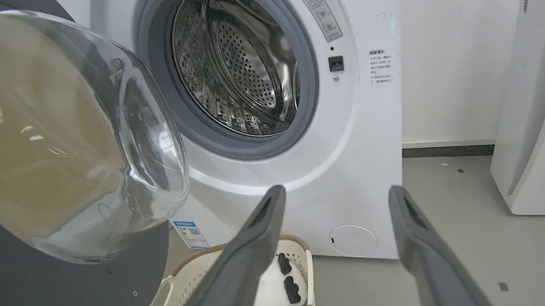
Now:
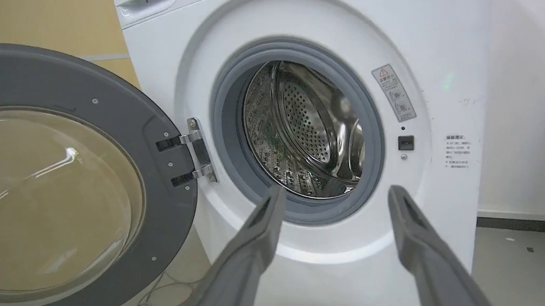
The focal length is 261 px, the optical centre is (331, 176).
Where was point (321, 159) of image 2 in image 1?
[267, 104]
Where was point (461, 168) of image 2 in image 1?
[384, 82]
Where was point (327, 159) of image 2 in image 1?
[273, 104]
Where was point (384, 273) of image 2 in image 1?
[331, 193]
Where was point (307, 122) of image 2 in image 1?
[248, 66]
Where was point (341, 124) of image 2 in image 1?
[283, 65]
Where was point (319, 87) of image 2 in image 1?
[256, 26]
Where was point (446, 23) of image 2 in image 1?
out of view
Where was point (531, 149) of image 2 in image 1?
[459, 79]
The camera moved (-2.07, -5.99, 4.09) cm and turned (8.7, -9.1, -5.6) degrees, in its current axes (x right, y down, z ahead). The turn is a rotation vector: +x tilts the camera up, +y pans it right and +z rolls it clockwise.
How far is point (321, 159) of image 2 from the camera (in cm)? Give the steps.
In image 1: (267, 104)
Lens distortion: small
Corrected for the turn = (267, 104) rotated by (-8.7, 9.1, 5.6) degrees = (316, 143)
Disparity in y = 143 - 159 = -16 px
Pixels from centre = 143 - 176 = -33 px
Depth = (focal length · move down - pixels from centre · move ahead) / disparity = (261 · (-5.99) - (-33) · 4.09) / (-16) = (-1563.39 - (-134.97)) / (-16) = -1428.42 / (-16) = 89.3 cm
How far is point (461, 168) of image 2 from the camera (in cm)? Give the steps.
In image 1: (384, 82)
Lens distortion: small
Corrected for the turn = (384, 82) rotated by (-8.7, 9.1, 5.6) degrees = (433, 129)
Disparity in y = 129 - 168 = -39 px
Pixels from centre = 129 - 176 = -47 px
Depth = (focal length · move down - pixels from centre · move ahead) / disparity = (261 · (-5.99) - (-47) · 4.09) / (-39) = (-1563.39 - (-192.23)) / (-39) = -1371.16 / (-39) = 35.2 cm
